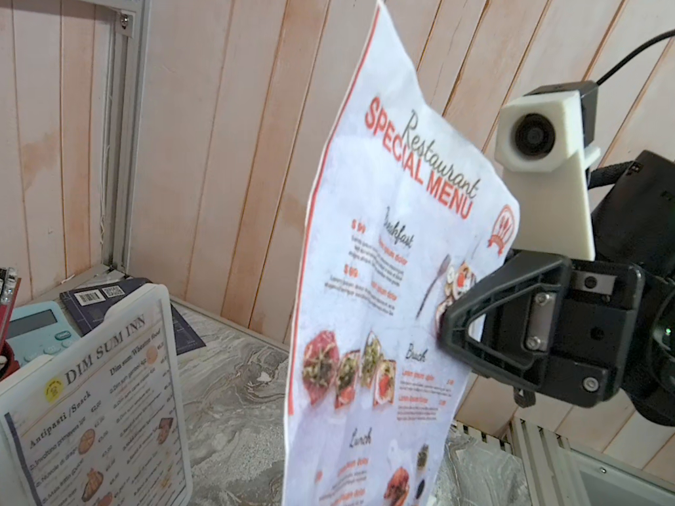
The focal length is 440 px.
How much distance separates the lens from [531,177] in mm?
243

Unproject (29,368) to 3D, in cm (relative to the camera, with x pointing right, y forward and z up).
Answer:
(-16.9, 22.5, -5.9)

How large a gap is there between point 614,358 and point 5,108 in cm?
62.2

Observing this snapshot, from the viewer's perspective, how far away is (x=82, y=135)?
0.624m

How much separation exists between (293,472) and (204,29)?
0.643 m

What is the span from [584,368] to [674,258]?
0.097 metres

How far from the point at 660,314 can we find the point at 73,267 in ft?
2.380

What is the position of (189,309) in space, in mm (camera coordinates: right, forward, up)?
(-242, 697, -89)

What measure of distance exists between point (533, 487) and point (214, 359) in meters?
0.466

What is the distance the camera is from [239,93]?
64.7 centimetres

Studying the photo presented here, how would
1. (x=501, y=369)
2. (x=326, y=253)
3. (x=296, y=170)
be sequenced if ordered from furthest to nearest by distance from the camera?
1. (x=296, y=170)
2. (x=501, y=369)
3. (x=326, y=253)

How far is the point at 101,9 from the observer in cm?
60.0

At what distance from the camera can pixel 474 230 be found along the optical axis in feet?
0.651

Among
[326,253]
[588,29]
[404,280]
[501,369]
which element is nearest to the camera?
[326,253]

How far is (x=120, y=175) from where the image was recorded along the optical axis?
2.259 ft

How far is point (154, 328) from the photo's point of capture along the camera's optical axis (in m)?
0.325

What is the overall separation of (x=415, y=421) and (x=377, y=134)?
117mm

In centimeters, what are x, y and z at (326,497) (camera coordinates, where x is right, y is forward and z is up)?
(-0.4, 13.1, -7.2)

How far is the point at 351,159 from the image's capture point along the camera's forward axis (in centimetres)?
12.6

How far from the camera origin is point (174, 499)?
1.236 ft

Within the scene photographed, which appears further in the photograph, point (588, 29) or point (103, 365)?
point (588, 29)

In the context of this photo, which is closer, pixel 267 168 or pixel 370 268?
pixel 370 268

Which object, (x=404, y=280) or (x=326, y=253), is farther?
(x=404, y=280)
